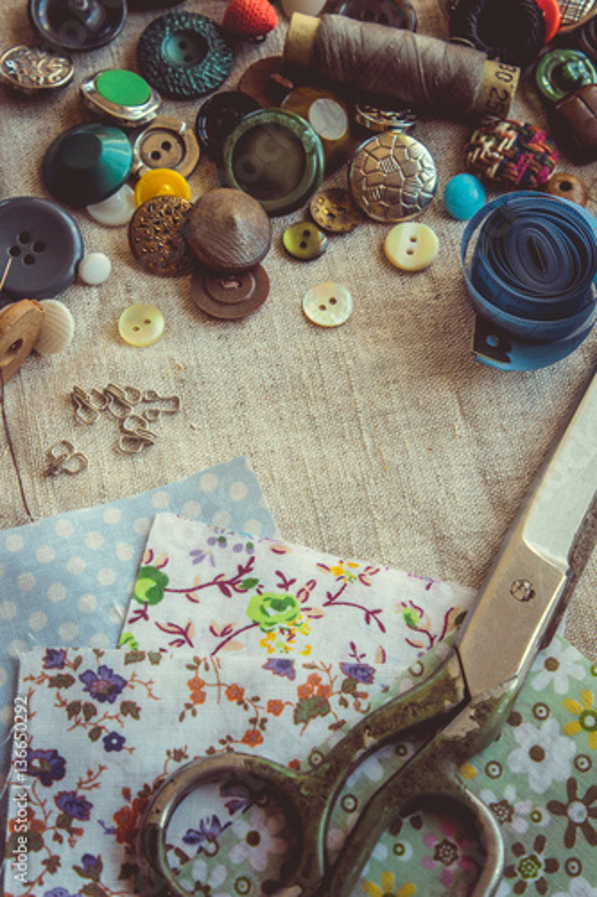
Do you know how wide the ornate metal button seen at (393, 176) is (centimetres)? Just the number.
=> 2.2
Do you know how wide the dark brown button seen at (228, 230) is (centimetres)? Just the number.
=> 2.1
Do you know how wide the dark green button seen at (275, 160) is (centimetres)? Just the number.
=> 2.6
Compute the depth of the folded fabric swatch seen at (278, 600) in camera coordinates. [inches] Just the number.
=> 11.2
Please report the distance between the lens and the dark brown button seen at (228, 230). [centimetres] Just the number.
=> 29.6
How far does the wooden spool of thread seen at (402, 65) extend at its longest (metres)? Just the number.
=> 0.059
